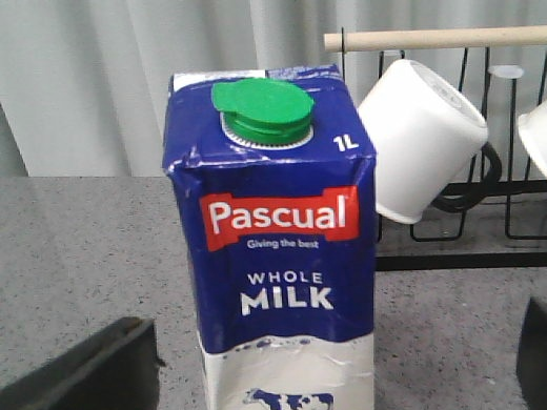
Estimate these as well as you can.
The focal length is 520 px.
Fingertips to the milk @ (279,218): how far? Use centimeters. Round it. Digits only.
8
